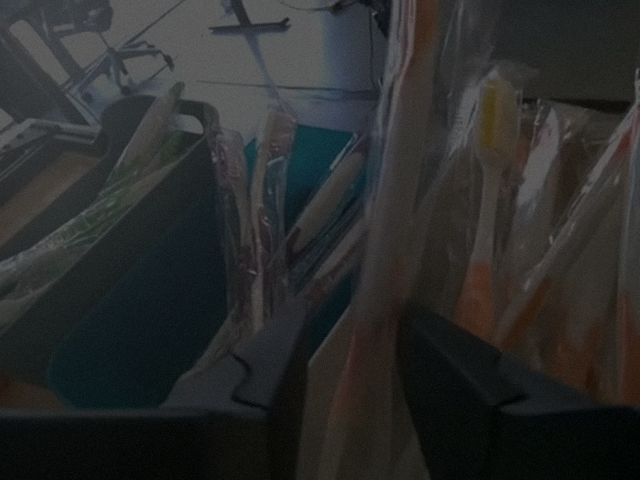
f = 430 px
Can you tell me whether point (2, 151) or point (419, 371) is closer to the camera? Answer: In the depth comparison of point (2, 151) and point (419, 371), the closer one is point (419, 371).
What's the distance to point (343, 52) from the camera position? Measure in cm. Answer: The range from the camera to point (343, 52) is 236.5 cm.
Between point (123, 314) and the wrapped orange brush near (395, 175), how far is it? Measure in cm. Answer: From the wrapped orange brush near (395, 175) to point (123, 314) it is 17.6 cm.
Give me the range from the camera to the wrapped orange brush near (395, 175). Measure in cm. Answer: The wrapped orange brush near (395, 175) is at a depth of 9.8 cm.
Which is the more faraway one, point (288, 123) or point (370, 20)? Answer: Measured from the camera, the farther of point (288, 123) and point (370, 20) is point (370, 20).
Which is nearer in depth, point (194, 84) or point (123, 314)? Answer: Checking point (194, 84) against point (123, 314), the one with less depth is point (123, 314).
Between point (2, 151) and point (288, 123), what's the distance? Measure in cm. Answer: Measured in 3D, the distance from point (2, 151) to point (288, 123) is 46.9 cm.
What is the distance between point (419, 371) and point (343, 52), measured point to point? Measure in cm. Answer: Straight-line distance, point (419, 371) to point (343, 52): 251.6 cm.
